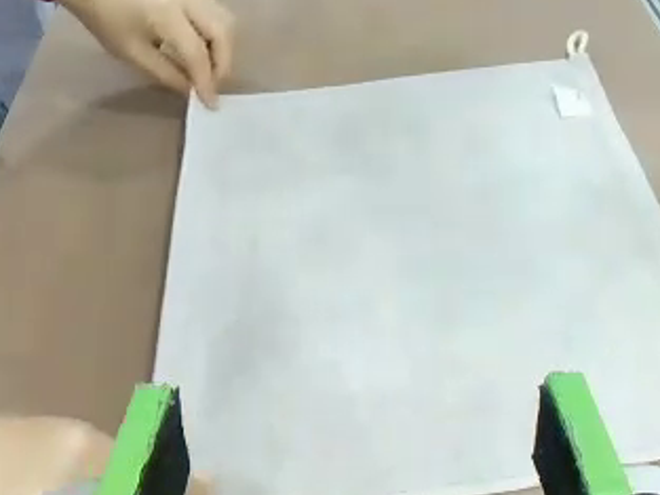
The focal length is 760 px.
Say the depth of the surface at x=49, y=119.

65 cm.

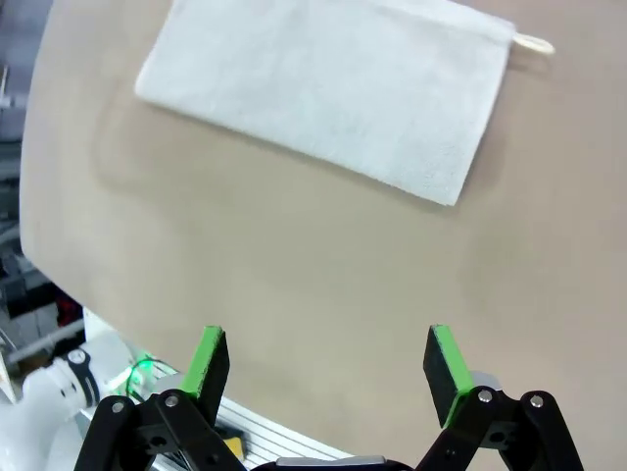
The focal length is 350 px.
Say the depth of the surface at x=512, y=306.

27 cm.

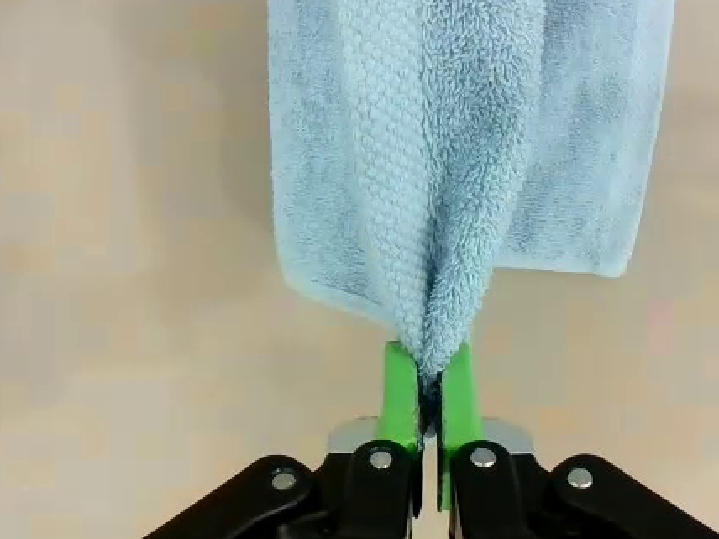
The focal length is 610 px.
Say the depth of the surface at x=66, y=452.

32 cm.

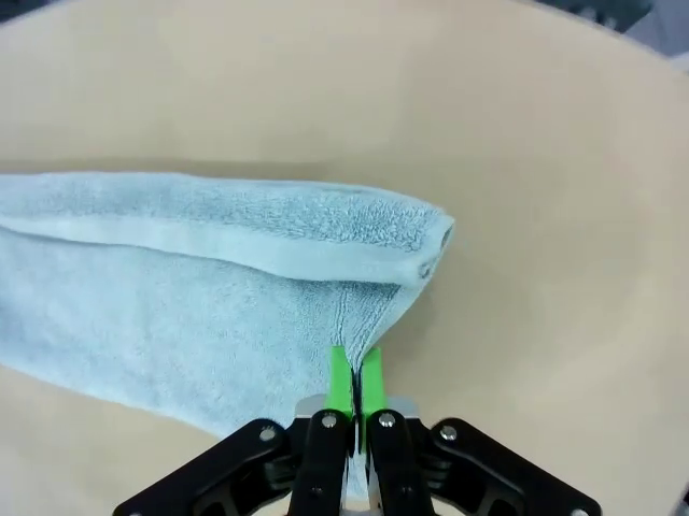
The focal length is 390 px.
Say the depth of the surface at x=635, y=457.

25 cm.

